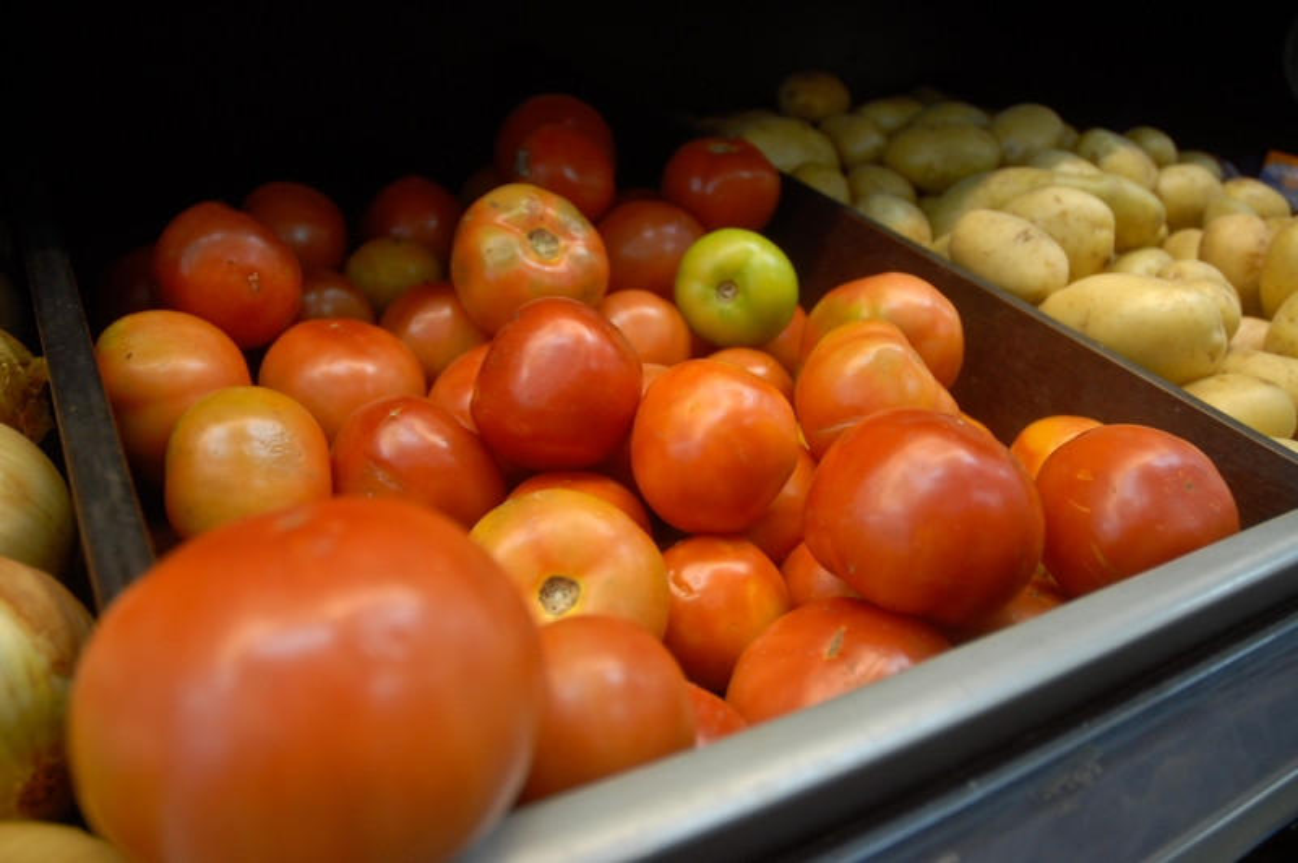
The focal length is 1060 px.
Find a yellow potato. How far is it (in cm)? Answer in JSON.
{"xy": [1146, 323], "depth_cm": 52.4}
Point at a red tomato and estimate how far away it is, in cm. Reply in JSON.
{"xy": [925, 516], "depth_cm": 32.5}
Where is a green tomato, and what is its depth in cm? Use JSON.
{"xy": [735, 287], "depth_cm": 51.0}
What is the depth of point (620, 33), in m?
0.702
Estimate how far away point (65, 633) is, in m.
0.303
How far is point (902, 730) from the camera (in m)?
0.269
